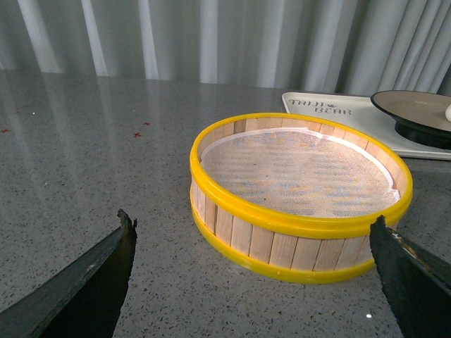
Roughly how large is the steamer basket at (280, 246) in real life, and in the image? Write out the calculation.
Physical size ~ 17.6 cm
Edges: (190, 171), (396, 223)
Size in pixels = sqrt((396 - 190)**2 + (223 - 171)**2) = 212 px
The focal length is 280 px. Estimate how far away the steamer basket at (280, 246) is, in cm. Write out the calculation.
Depth = focal length * physical size / size in pixels = 280 * 17.6 / 212 = 23.2 cm
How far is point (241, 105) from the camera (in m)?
0.615
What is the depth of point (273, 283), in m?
0.234
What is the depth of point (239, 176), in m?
0.315
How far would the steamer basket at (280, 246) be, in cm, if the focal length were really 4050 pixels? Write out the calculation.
Depth = focal length * physical size / size in pixels = 4050 * 17.6 / 212 = 336.2 cm
